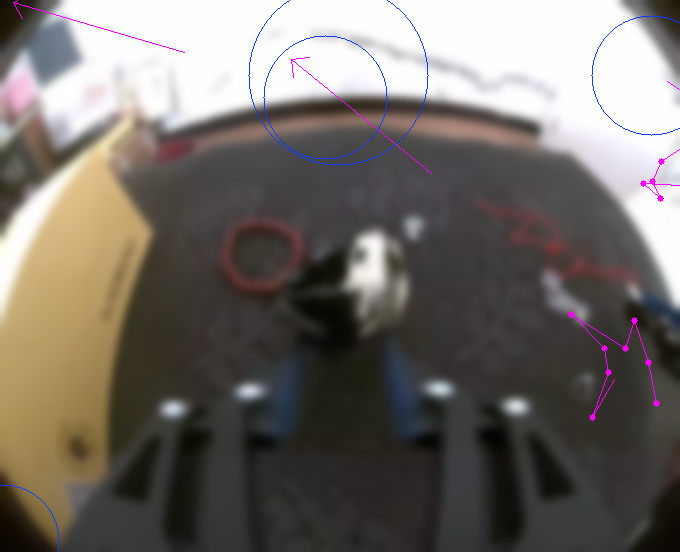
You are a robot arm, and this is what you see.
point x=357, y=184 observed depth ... 22.0 centimetres.
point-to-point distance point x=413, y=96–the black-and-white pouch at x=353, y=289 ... 149.0 centimetres.
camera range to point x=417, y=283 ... 16.5 centimetres.
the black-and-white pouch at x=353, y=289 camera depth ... 9.7 centimetres.
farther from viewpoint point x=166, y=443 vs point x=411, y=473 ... Point x=411, y=473.
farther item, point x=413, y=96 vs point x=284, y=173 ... Point x=413, y=96.
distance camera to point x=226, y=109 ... 114.2 centimetres.
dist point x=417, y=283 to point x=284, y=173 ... 16.2 centimetres.
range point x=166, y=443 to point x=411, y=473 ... 11.8 centimetres.
